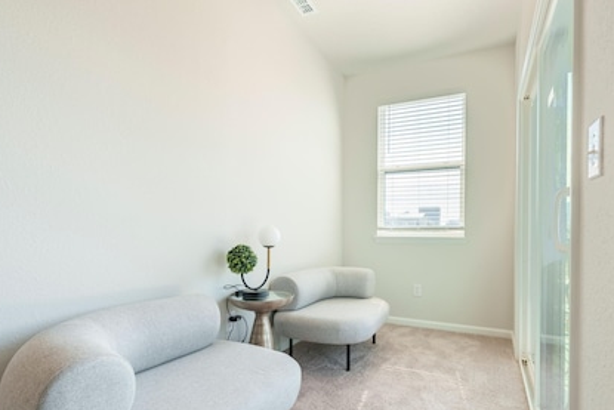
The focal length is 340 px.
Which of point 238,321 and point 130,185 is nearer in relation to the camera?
point 130,185

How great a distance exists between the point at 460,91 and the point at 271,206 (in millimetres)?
2215

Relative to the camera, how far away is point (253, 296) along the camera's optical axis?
2.17 meters

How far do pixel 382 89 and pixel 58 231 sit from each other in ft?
10.6

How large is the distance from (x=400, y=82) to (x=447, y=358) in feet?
9.10

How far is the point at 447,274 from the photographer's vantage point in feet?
10.6

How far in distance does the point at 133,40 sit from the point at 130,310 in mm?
1336

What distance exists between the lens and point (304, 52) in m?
3.27

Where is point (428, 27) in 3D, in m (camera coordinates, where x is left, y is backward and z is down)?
(-1.07, -2.98, -1.51)

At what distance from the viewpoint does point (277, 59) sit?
2924 millimetres

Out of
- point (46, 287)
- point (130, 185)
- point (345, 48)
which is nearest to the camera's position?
point (46, 287)

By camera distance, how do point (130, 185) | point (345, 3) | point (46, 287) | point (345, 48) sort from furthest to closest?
point (345, 48) → point (345, 3) → point (130, 185) → point (46, 287)

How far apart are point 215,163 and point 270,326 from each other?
1.14 metres

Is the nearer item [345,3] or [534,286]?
[534,286]

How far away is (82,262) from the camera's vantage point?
1567mm

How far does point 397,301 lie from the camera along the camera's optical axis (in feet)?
11.4

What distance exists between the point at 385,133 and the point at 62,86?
2881mm

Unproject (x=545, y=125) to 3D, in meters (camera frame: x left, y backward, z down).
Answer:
(-1.42, -1.93, -0.46)

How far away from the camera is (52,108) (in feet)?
5.03

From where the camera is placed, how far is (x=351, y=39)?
3.26 m

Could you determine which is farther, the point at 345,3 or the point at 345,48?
the point at 345,48

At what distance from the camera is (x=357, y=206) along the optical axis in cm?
377

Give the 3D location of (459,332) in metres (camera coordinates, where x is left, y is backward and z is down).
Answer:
(-1.53, -3.12, 1.27)
